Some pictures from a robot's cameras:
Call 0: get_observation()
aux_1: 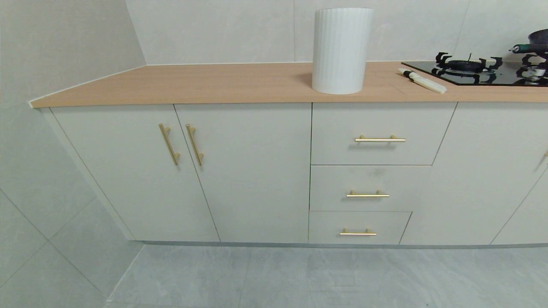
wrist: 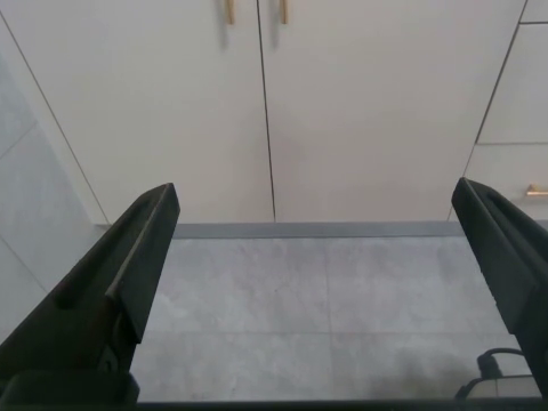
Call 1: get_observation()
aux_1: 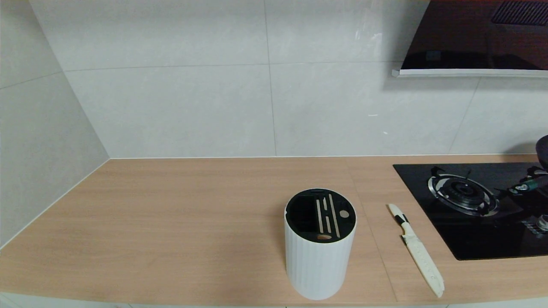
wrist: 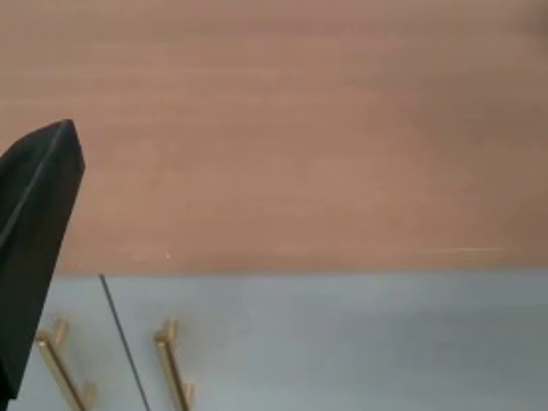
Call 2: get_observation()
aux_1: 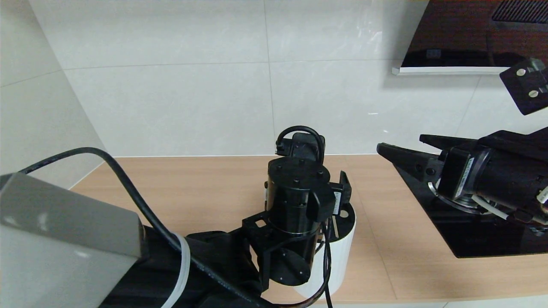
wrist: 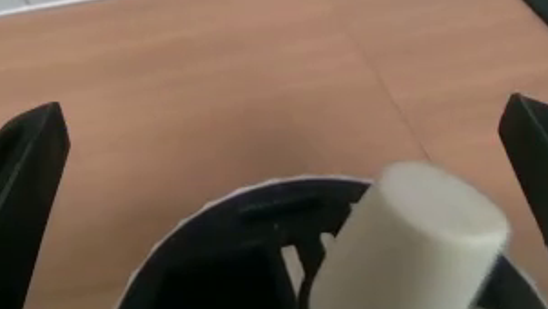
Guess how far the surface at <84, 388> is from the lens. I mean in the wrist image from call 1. About 54.2 centimeters.
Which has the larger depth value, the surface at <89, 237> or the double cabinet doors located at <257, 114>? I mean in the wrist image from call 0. The surface at <89, 237>.
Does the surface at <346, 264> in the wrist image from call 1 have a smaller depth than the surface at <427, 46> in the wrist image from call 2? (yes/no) Yes.
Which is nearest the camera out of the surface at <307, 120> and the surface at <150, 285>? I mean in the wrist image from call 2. The surface at <150, 285>.
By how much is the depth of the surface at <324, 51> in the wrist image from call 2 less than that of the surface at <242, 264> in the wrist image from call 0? 42.3 centimeters.
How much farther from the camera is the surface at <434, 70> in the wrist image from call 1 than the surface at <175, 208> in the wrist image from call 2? 7.5 centimeters.
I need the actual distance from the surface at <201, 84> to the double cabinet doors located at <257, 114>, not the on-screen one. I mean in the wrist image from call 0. About 11.7 centimeters.
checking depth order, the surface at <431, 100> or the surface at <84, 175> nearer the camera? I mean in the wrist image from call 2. The surface at <84, 175>.
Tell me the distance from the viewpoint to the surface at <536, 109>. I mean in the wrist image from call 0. About 69.1 centimeters.
